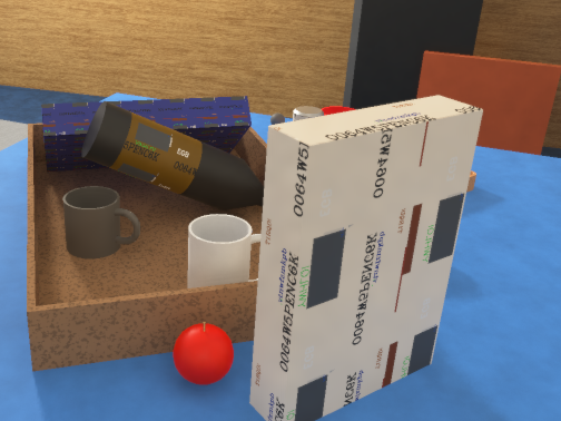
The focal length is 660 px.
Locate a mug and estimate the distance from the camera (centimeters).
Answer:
(96,224), 86.7 centimeters

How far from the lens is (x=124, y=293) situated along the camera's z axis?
0.819 metres

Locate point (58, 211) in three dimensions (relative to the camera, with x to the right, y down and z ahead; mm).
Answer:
(-349, 1, 1008)

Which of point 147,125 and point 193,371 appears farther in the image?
point 147,125

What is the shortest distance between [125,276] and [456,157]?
1.489 feet

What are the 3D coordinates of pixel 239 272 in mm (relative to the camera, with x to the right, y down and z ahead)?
(-47, 71, 761)

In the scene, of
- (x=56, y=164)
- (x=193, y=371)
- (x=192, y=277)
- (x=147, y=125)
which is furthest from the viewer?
(x=56, y=164)

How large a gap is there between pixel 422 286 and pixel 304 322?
155 millimetres

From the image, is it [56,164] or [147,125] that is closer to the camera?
[147,125]

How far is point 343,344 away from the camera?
634 millimetres

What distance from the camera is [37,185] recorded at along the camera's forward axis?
1087 mm

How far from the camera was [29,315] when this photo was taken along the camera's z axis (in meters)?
0.651

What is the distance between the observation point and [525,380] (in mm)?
742

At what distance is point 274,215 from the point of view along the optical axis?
562 mm

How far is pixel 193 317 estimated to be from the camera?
71.9 centimetres

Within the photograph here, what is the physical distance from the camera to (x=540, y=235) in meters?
1.065

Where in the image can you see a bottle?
(170, 159)

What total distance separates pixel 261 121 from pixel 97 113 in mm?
587

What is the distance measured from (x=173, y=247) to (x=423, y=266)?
0.398 metres
